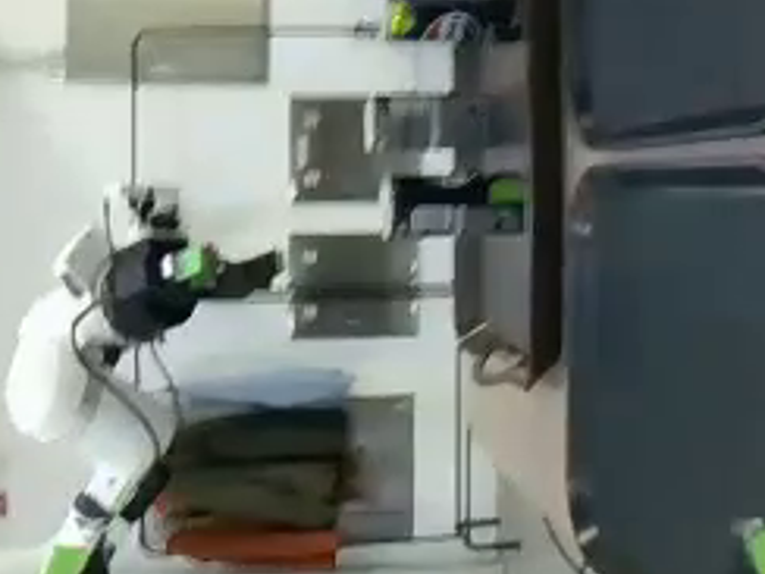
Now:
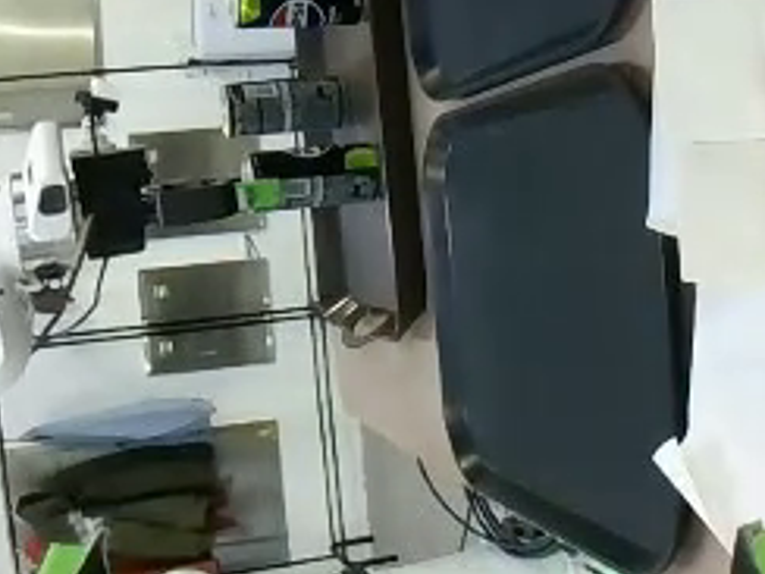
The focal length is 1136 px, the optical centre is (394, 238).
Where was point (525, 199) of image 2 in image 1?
[673, 278]
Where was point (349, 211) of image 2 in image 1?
[490, 243]
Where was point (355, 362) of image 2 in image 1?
[486, 398]
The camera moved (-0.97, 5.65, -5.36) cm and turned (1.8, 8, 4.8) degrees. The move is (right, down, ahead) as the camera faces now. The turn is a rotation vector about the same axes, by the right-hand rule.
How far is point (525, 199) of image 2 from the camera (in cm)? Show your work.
Match in image 1: (673, 278)
Lens distortion: small
Without the rotation = (673, 278) rotated by (-1.8, -8, -4.8) degrees = (514, 296)
Disparity in y = 296 - 199 = 97 px
Pixels from centre = 296 - 238 = 58 px
Depth = (focal length × move down - pixels from centre × move ahead) / disparity = (1136 × 5.65 - 58 × (-5.36)) / 97 = (6418.4 - (-310.88)) / 97 = 6729.28 / 97 = 69.4 cm
